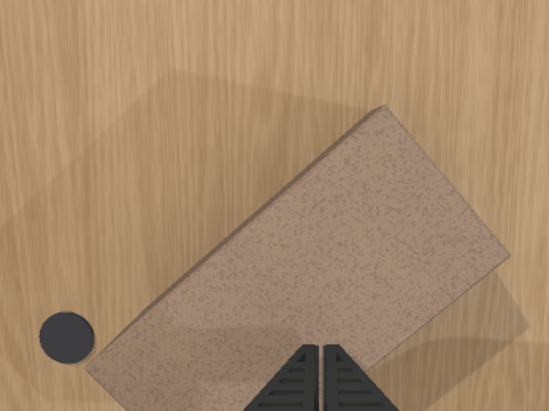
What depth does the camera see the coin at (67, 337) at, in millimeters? roughly 228 millimeters
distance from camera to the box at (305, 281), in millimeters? roughly 159 millimeters
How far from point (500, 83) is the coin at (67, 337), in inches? roughly 7.5 inches
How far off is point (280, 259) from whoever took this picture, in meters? roughly 0.159 meters
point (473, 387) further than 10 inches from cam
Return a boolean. false
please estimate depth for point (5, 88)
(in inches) roughly 8.6 inches
